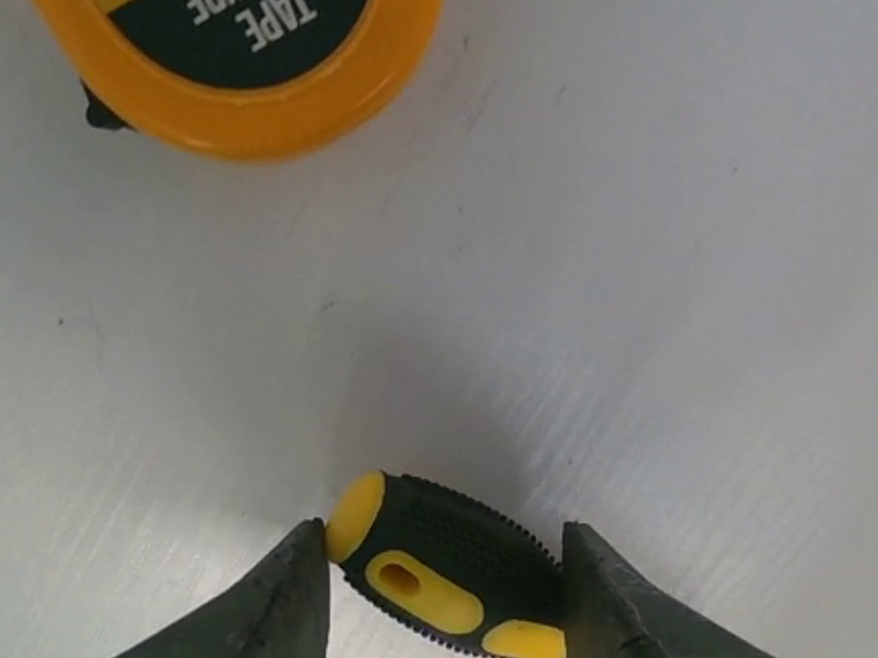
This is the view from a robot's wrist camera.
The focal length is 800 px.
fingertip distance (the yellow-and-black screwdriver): 0.5in
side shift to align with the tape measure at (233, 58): Left: 1.2in
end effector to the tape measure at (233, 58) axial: 1.3in
